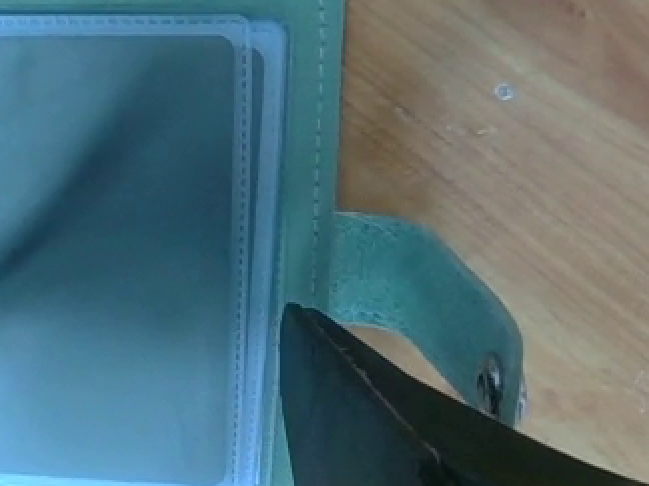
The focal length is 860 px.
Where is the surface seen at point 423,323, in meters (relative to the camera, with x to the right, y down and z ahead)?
(0.016, 0.014, 0.161)

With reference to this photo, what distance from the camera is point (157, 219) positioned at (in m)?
0.15

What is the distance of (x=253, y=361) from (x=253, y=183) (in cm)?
3.4

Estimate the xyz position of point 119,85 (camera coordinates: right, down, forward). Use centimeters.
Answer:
(-3.4, -2.6, 13.9)

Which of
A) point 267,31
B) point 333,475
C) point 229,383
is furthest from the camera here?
point 229,383

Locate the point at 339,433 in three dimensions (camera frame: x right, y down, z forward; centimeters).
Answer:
(0.1, 2.3, 11.0)

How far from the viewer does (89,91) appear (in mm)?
139

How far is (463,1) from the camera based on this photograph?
14.6cm

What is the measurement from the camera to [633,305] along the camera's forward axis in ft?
0.55

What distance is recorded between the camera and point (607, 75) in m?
0.15

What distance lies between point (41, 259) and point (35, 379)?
0.081 feet

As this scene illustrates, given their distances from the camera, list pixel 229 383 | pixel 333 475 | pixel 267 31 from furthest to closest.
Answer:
pixel 229 383 → pixel 267 31 → pixel 333 475

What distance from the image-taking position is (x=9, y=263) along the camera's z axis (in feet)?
0.48

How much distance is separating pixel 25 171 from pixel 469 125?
0.249ft

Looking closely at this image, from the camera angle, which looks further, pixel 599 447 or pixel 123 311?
pixel 599 447

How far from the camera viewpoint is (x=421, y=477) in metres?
0.08

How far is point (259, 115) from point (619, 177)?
6.1 centimetres

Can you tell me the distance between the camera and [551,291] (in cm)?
16.6

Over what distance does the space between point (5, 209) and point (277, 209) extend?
48 millimetres

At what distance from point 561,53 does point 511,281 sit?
0.04m

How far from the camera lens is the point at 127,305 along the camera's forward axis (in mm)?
153

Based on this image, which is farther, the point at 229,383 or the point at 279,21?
the point at 229,383

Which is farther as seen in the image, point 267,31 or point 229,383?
point 229,383
